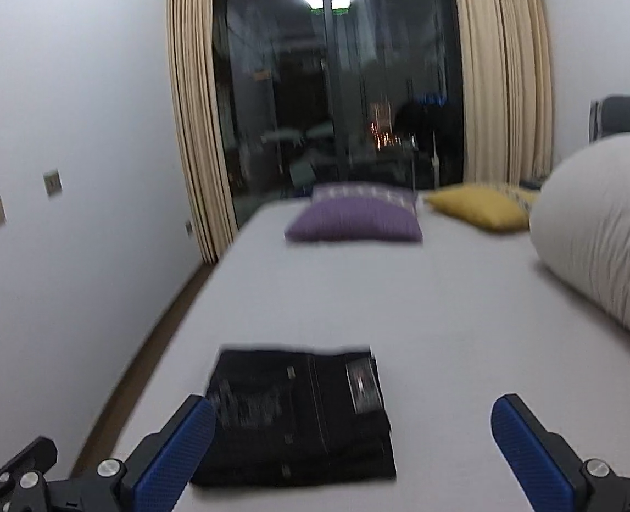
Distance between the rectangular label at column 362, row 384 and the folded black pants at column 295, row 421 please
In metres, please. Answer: Approximately 0.113 metres.
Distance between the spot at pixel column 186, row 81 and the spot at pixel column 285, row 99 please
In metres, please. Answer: Approximately 1.357 metres.
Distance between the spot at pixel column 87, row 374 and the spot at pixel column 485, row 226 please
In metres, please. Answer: Approximately 1.829 metres.
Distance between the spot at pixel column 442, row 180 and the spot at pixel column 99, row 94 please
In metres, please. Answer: Approximately 2.941 metres.
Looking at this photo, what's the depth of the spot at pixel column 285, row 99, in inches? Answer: Approximately 126.6 inches.
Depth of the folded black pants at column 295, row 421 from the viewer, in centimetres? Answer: The camera is 41.9 centimetres from the folded black pants at column 295, row 421.
